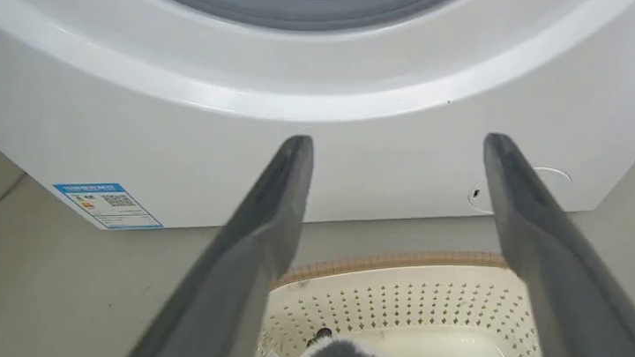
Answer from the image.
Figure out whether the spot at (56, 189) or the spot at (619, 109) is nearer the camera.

the spot at (619, 109)

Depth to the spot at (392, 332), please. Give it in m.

0.486 m

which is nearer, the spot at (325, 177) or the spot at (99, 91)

the spot at (99, 91)

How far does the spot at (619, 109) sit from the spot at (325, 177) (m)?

0.283 m

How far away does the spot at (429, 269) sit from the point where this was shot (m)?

0.379 m

